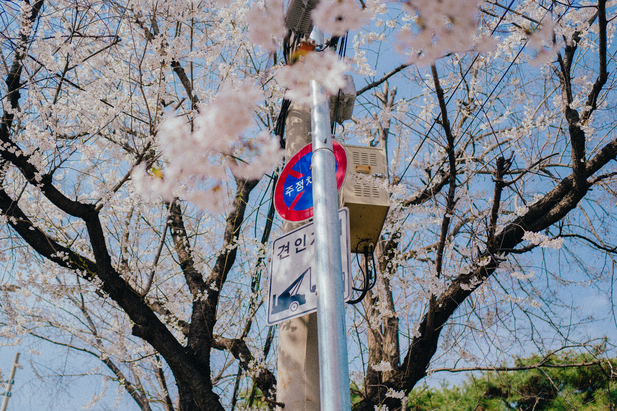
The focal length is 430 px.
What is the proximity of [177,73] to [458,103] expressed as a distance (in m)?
3.67

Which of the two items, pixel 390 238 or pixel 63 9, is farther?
pixel 390 238

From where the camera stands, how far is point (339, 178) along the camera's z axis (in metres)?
2.73

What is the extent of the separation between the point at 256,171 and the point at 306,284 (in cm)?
315

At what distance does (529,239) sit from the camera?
360 centimetres

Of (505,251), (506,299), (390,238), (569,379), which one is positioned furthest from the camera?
(569,379)

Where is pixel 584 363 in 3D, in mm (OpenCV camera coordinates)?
(2738, 1570, 4293)

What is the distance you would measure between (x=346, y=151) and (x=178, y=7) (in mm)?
3464

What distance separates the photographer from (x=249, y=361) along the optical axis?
15.0ft

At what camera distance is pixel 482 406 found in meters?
7.25

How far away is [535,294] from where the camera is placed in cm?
530

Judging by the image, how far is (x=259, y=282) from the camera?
5250 millimetres

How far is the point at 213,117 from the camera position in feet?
14.7

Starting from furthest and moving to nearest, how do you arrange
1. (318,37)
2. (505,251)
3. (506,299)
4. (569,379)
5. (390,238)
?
1. (569,379)
2. (390,238)
3. (506,299)
4. (505,251)
5. (318,37)

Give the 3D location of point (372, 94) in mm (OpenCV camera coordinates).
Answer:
(936, -1634, 6363)

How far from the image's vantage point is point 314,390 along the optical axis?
7.32 feet

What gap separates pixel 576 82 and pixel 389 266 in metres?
3.00

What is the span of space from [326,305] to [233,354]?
3.48 m

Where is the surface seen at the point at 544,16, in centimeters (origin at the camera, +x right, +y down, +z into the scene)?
(173, -138, 317)

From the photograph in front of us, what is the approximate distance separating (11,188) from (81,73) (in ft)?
6.89

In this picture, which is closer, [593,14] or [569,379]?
[593,14]

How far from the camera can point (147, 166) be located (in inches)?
182

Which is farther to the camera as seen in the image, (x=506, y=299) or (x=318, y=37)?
(x=506, y=299)
